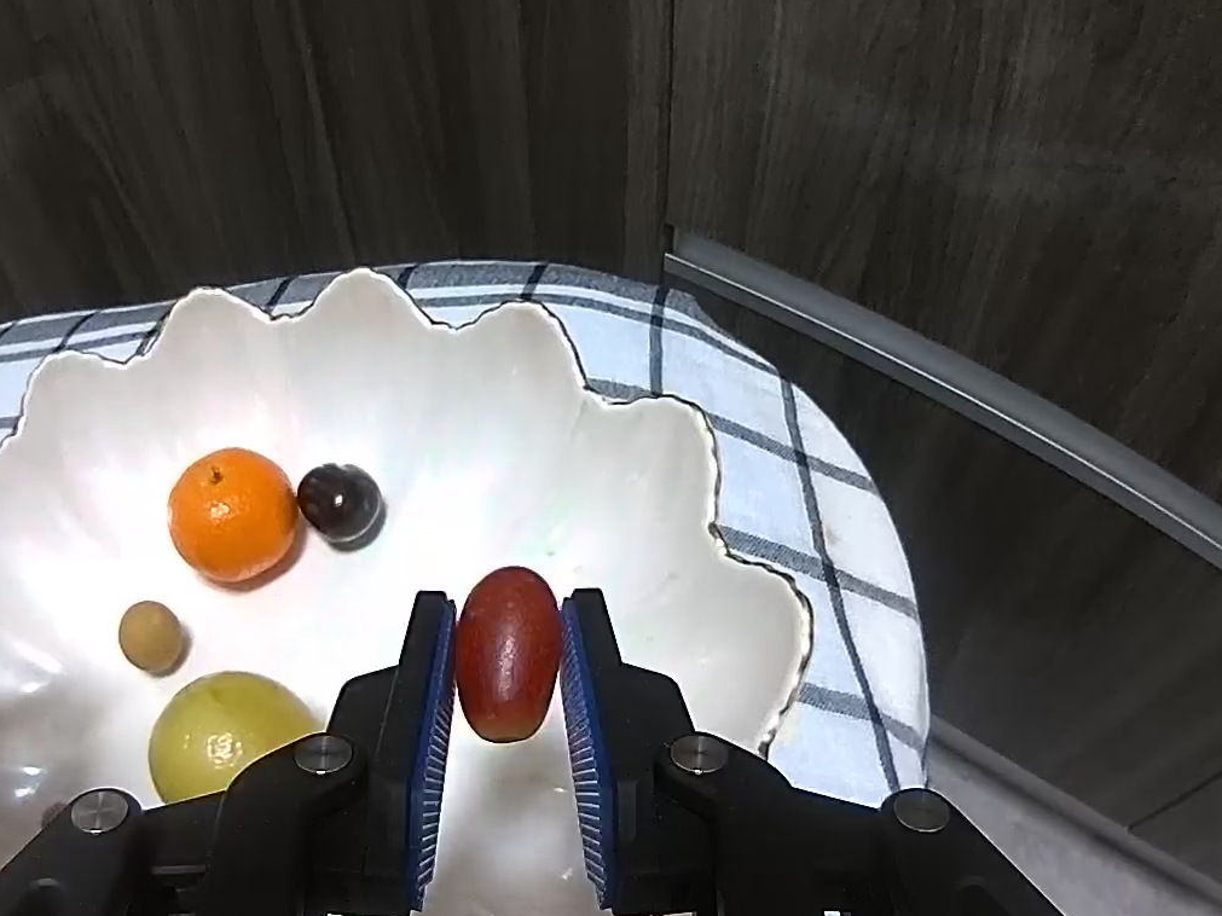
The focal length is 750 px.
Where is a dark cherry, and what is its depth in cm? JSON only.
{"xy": [341, 504], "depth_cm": 23.9}
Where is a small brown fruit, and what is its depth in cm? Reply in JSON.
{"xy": [152, 636], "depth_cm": 21.0}
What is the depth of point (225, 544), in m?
0.23
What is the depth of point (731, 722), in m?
0.15
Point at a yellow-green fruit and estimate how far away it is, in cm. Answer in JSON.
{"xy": [224, 731], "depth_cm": 15.7}
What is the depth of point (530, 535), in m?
0.23
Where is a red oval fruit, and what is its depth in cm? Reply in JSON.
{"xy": [504, 667], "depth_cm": 11.2}
